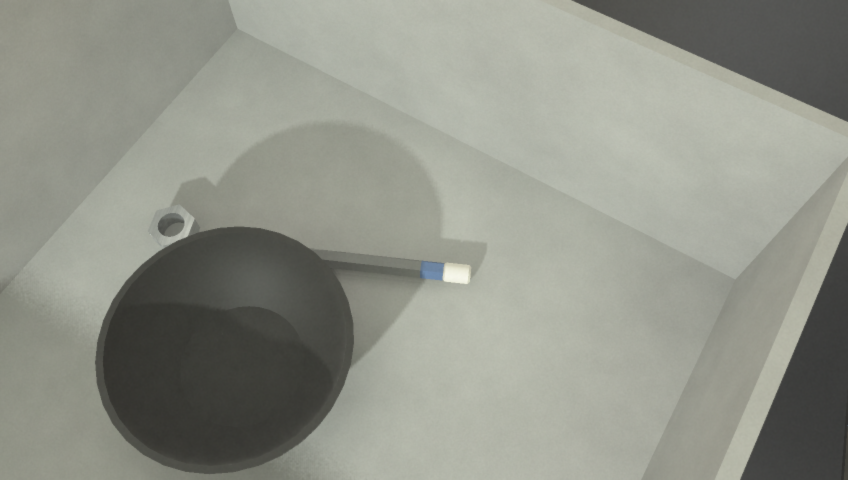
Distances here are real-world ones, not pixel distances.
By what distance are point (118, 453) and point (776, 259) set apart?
0.276m

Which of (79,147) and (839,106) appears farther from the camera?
(839,106)

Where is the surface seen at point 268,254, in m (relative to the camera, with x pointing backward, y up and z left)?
(-0.345, -0.006, 0.068)

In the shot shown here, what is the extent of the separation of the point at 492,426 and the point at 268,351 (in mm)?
103

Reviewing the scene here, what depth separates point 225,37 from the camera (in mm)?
424

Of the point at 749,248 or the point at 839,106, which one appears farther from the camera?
the point at 839,106

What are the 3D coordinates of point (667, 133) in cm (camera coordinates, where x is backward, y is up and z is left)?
(-30.7, 4.2, -9.5)

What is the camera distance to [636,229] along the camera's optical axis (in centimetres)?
37.6

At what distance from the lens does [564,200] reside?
383mm

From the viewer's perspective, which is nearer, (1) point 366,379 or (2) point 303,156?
(1) point 366,379

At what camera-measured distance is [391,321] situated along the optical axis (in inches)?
14.03

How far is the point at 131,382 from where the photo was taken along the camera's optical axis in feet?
1.065

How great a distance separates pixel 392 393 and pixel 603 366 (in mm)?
94

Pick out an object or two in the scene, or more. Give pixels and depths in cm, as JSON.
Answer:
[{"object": "nut", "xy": [169, 219], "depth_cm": 37.4}]

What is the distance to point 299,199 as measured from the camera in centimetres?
38.4

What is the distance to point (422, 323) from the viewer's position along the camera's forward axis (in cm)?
35.6

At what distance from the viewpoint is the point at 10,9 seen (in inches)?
11.55

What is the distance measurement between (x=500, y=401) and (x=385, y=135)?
14.6cm
